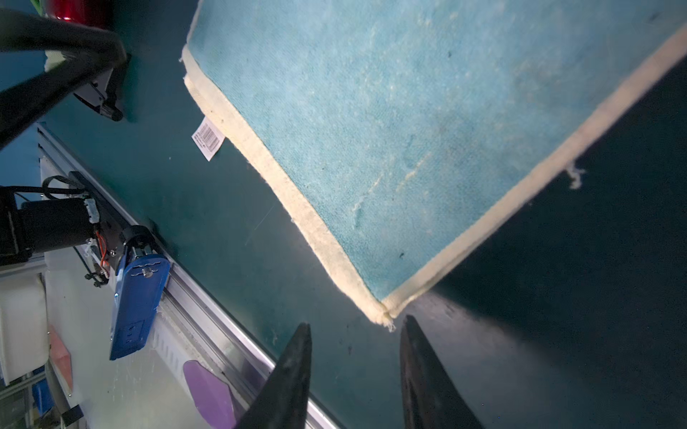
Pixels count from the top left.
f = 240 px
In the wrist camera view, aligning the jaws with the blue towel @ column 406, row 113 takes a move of 0.034m right and 0.068m up.
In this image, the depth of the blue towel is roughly 0.126m.
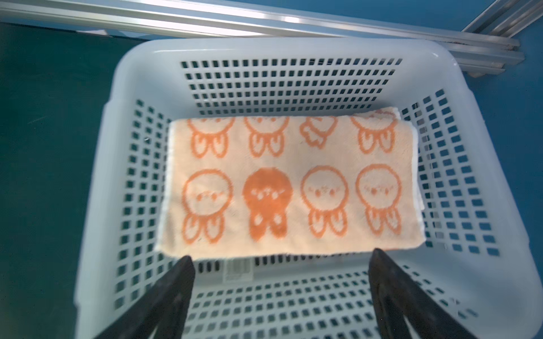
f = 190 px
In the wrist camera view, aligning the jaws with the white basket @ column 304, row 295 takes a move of 0.034m right and 0.117m down.
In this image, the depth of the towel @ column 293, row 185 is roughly 0.197m.
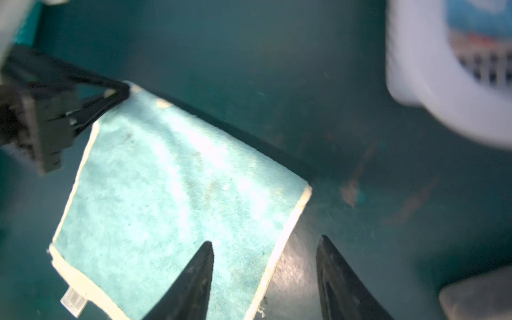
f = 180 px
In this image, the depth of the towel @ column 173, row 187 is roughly 0.196m.
